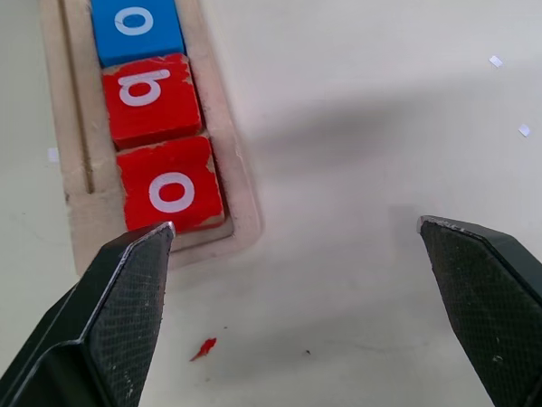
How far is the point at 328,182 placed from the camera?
13.5 centimetres

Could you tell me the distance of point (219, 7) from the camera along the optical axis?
156 mm

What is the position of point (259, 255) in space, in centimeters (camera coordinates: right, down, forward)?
(-0.4, 1.8, 12.5)

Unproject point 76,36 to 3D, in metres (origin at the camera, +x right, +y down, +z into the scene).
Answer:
(-0.077, -0.066, 0.139)

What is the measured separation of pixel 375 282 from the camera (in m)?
0.12

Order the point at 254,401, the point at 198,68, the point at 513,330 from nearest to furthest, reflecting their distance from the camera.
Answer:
the point at 513,330 < the point at 254,401 < the point at 198,68

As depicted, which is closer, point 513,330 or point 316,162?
point 513,330

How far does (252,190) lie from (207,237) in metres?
0.02

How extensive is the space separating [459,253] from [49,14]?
170mm

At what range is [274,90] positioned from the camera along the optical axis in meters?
0.14

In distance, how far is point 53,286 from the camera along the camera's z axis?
0.12m

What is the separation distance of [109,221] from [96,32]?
75 millimetres

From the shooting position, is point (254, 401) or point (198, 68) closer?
point (254, 401)

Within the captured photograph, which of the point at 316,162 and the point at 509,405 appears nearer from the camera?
the point at 509,405

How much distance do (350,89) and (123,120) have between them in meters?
0.09

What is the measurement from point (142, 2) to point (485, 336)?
15.7cm

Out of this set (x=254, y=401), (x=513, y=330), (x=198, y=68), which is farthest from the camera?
(x=198, y=68)

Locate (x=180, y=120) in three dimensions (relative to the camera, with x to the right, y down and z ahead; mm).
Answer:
(-31, -29, 124)

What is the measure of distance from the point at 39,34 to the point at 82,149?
68 mm

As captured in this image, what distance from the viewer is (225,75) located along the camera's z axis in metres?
0.15

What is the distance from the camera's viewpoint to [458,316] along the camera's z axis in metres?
0.08

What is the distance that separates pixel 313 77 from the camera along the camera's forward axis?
0.15 metres

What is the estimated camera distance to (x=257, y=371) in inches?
4.48
